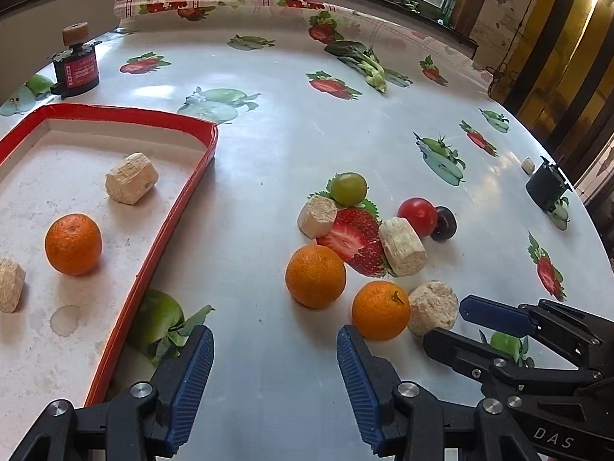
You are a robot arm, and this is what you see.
Which side of the orange at (x=314, y=276) needs a block so the red tomato at (x=419, y=213) can't slide sideways into it, right or left, from the camera's view?
Right

If a sideways scanning beam hits the red tomato at (x=419, y=213) after the orange at (x=314, y=276), is it travelling toward the left or right?
Right

